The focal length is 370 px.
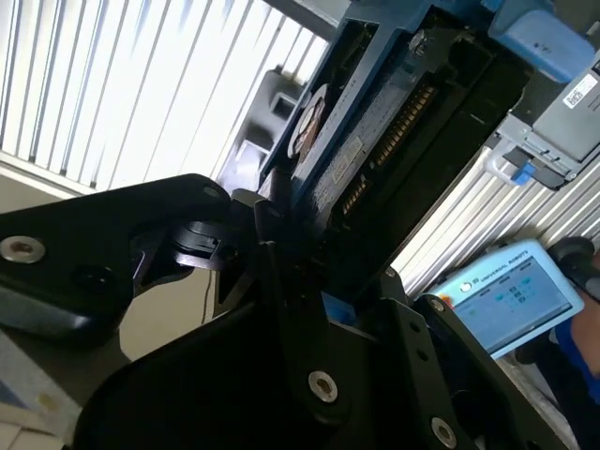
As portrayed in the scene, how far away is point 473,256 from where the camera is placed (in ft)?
1.968

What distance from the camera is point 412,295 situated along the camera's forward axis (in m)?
0.646

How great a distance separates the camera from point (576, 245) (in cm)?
58.0

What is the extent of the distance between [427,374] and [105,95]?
1.681ft

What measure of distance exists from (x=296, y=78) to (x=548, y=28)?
407 mm

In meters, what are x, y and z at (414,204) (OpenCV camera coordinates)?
(0.033, -0.005, 0.105)

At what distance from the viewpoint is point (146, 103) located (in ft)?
1.557

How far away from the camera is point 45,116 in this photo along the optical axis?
1.571 feet

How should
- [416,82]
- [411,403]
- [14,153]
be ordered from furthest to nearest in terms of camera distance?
[14,153], [416,82], [411,403]

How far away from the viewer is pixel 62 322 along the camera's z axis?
0.062 m

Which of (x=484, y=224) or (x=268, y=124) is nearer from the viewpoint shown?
(x=268, y=124)

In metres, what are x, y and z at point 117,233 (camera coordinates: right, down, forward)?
(-0.039, 0.002, 0.080)

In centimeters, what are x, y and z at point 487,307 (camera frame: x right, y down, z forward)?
(31.7, 14.0, 61.8)

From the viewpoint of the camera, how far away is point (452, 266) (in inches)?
24.08

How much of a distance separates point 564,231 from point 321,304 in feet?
2.113

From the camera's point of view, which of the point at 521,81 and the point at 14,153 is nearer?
the point at 521,81

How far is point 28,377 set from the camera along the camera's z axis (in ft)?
0.193

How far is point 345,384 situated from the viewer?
7.1 centimetres

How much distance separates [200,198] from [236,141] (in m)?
0.402

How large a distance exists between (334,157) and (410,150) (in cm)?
3.2

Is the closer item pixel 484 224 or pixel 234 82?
pixel 234 82

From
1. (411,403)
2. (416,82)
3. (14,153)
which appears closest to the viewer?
(411,403)
